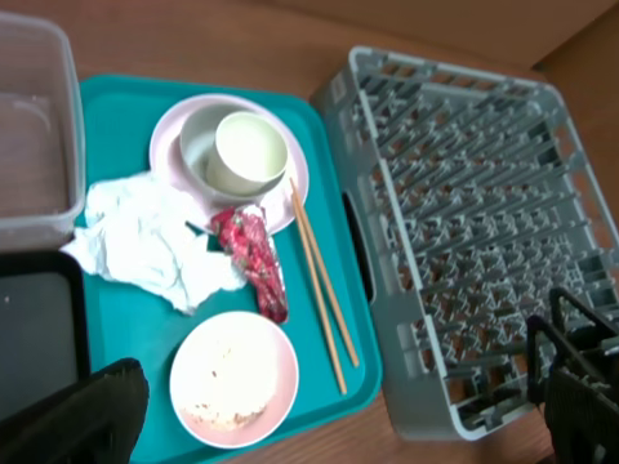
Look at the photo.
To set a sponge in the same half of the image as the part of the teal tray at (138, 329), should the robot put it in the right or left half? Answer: Left.
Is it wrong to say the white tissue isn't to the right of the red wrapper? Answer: No.
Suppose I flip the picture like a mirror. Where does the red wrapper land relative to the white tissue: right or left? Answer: Left.
